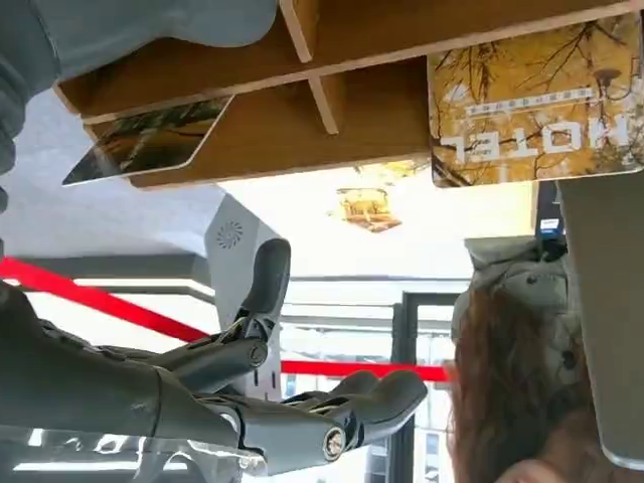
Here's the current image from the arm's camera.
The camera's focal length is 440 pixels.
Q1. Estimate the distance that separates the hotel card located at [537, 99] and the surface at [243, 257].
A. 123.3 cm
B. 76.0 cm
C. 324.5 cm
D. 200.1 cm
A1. A

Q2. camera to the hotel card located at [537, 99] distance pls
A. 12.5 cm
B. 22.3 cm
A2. A

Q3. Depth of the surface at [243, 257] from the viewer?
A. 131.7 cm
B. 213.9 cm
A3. A

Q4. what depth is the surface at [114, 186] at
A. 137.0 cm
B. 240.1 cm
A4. B

